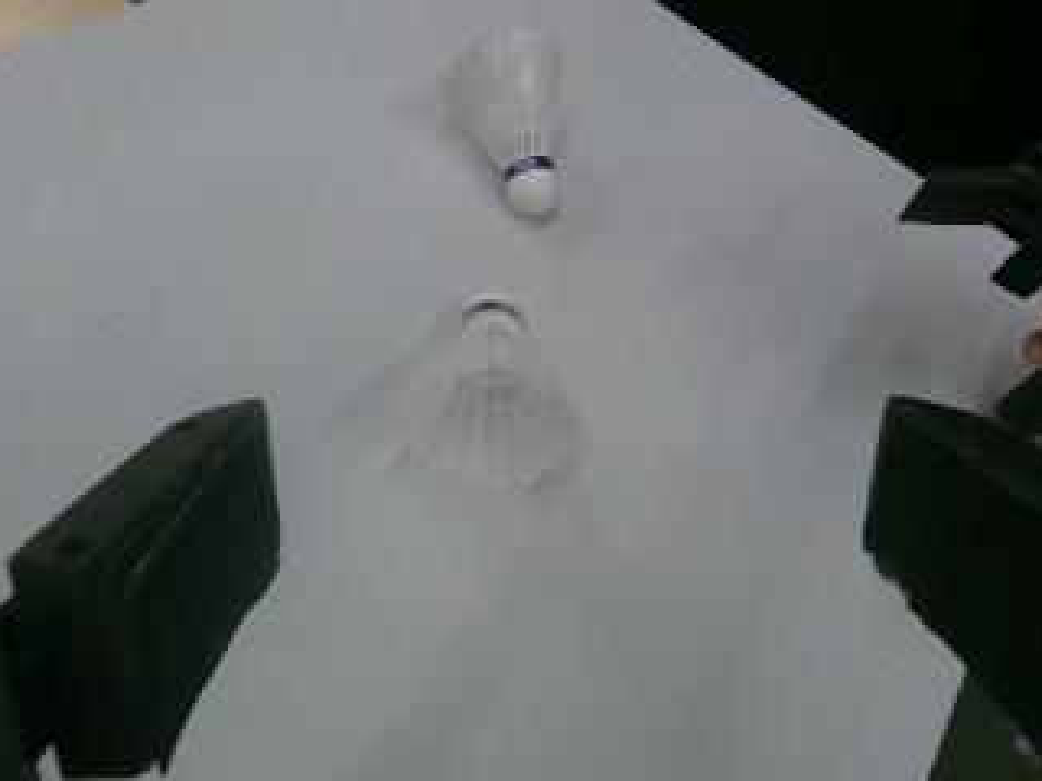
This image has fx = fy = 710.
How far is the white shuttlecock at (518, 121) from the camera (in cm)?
35.5
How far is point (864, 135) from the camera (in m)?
0.466
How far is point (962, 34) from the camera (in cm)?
50.4
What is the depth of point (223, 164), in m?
0.321
